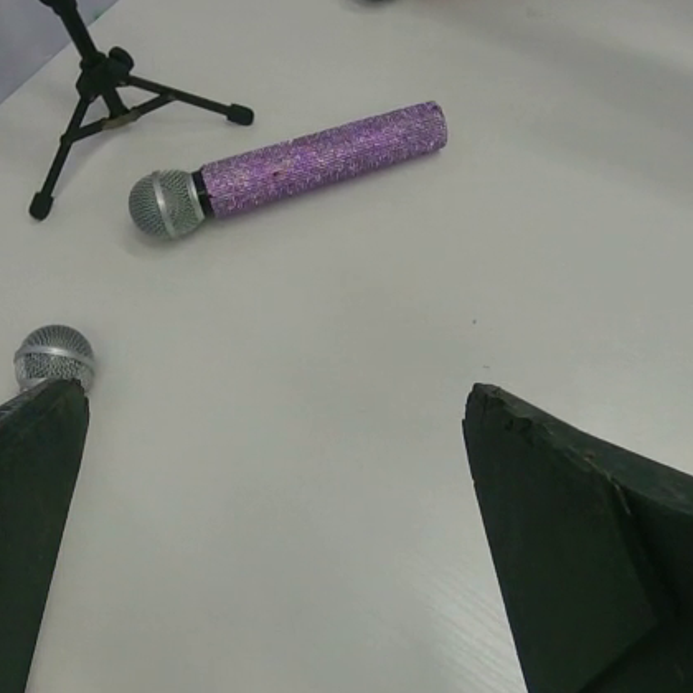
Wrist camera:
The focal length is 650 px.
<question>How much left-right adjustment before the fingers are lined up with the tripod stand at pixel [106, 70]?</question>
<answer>135 mm to the left, approximately.</answer>
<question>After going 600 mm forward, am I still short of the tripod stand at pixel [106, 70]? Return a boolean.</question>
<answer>False</answer>
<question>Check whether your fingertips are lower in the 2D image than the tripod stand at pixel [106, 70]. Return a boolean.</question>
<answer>True.</answer>
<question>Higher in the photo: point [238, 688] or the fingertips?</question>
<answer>The fingertips are higher in the photo.</answer>
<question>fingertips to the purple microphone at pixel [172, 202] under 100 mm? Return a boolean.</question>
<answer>False</answer>
